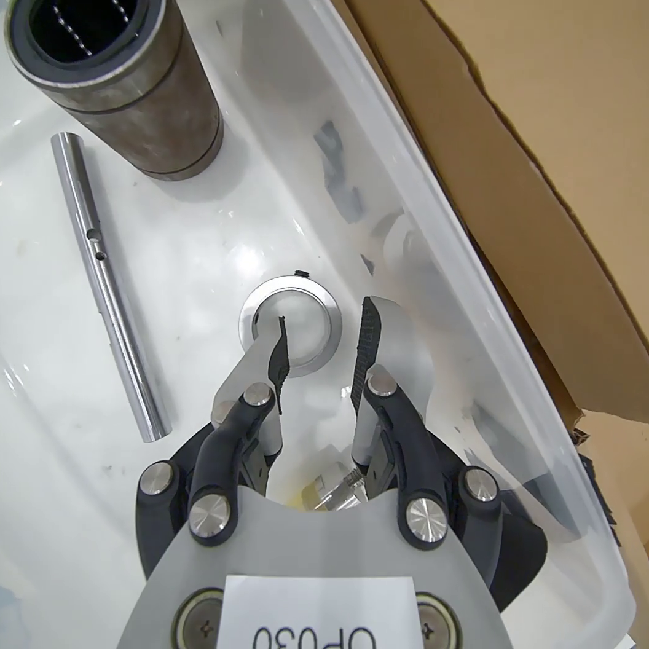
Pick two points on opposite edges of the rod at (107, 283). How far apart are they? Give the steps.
Actual size ≈ 15.5 cm
Endpoints: (61, 132), (156, 440)
Apparent size = √((156 - 61)² + (440 - 132)²) = 322 px
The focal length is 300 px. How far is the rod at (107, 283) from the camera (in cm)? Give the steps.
Depth = focal length × actual size / apparent size = 300 × 15.5 / 322 = 14.4 cm
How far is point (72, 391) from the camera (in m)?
0.15
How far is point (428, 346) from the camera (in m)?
0.10
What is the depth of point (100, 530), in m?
0.16
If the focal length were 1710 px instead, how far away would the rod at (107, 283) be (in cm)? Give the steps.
Depth = focal length × actual size / apparent size = 1710 × 15.5 / 322 = 82.3 cm
